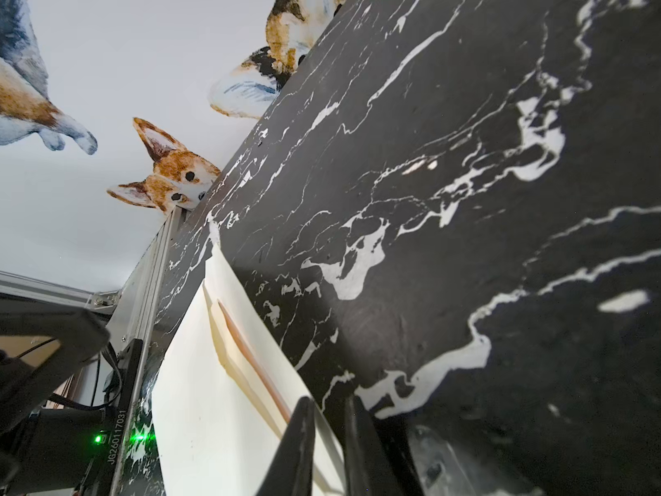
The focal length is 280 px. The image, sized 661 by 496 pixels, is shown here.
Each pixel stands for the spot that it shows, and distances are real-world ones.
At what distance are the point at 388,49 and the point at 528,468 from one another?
188 millimetres

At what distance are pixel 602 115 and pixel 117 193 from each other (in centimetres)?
54.4

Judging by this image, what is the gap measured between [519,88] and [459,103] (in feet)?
0.071

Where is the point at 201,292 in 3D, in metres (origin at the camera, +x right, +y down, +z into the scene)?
(-0.112, 0.036, 0.239)

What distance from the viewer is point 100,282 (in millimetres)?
565

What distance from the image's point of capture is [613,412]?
5.9 cm

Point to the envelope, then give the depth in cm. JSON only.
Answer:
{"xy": [198, 408], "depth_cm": 18.0}

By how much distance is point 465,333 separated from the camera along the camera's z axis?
8.4 cm

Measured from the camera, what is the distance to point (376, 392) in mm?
98

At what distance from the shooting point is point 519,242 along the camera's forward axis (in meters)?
0.082

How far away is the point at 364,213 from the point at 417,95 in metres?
0.059

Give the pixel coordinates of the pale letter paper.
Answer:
[225, 345]

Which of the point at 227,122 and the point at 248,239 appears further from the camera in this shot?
the point at 227,122

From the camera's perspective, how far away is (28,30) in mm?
285

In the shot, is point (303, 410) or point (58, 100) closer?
point (303, 410)

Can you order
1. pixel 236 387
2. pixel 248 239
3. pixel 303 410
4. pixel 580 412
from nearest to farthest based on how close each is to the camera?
pixel 580 412
pixel 303 410
pixel 236 387
pixel 248 239

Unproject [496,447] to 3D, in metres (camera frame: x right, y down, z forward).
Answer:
(0.042, 0.047, 0.070)

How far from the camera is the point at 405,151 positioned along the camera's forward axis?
0.128m

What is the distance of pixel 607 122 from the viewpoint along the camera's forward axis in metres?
0.077
